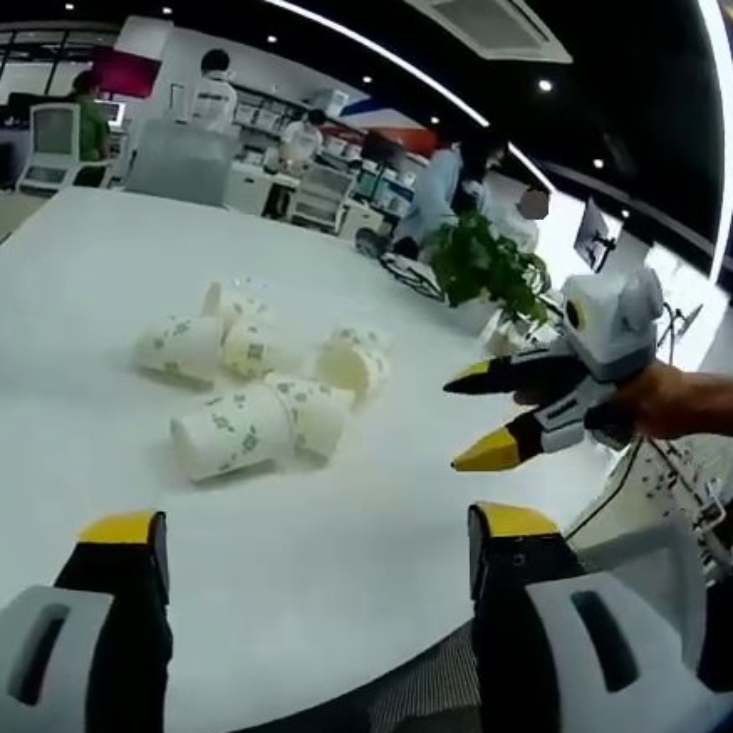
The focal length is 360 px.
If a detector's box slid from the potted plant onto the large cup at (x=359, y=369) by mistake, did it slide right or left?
left

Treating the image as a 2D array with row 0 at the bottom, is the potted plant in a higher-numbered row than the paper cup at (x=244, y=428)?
yes

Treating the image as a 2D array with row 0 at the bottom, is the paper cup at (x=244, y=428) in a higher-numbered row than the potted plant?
no

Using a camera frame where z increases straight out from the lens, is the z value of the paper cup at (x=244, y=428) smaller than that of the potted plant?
yes

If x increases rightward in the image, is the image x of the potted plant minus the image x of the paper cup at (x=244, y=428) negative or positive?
positive

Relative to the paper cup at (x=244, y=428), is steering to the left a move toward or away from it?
toward

